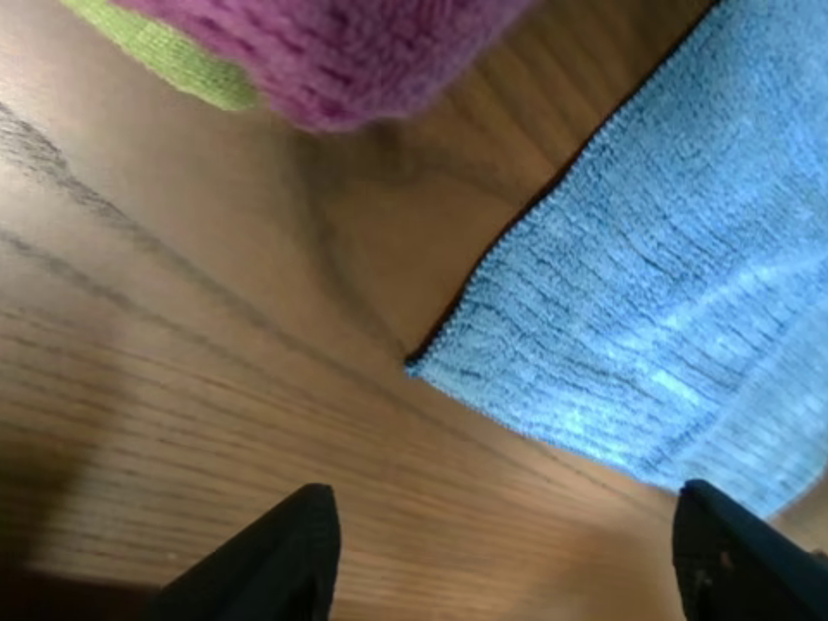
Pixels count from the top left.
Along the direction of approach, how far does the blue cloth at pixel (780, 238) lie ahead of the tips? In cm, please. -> ~13.7 cm
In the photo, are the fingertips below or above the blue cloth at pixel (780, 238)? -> below
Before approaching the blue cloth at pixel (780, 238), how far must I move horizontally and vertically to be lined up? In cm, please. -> 11.2 cm right, 0.2 cm up
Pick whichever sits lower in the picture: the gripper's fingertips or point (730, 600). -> point (730, 600)
